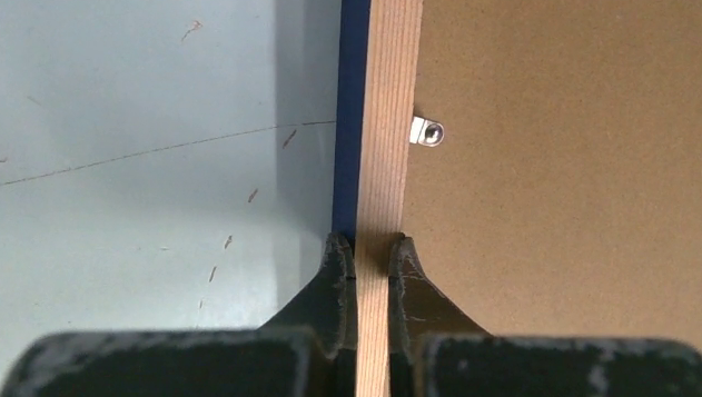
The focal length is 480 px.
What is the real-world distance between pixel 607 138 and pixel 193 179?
0.533ft

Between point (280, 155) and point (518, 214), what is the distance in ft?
0.33

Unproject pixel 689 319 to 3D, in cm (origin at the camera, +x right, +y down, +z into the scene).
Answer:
(21.8, 7.8, 29.3)

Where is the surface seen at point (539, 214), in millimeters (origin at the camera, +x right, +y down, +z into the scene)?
(77, 6, 191)

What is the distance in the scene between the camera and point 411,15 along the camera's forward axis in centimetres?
11.9

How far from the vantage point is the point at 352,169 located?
0.13 m

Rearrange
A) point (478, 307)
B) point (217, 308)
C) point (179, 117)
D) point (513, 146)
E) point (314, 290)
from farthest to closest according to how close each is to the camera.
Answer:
point (478, 307) > point (513, 146) > point (217, 308) > point (179, 117) > point (314, 290)

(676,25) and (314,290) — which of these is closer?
(314,290)

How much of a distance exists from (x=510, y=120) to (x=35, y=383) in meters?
0.16

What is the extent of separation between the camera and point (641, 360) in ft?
0.10

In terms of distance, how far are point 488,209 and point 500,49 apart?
5.8cm

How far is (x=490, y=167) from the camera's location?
0.554 ft

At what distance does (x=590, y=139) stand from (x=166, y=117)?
15.7cm

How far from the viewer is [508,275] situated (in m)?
0.20

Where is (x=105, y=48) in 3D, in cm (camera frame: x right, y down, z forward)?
(-5.5, -3.4, 11.0)

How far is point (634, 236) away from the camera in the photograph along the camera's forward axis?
228 mm

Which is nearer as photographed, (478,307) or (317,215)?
(317,215)

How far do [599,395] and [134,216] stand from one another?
4.76 inches

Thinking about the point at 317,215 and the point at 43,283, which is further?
the point at 317,215

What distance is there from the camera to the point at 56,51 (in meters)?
0.11

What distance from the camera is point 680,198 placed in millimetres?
233

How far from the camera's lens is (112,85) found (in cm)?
11.3

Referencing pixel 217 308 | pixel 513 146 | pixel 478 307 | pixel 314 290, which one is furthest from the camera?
pixel 478 307
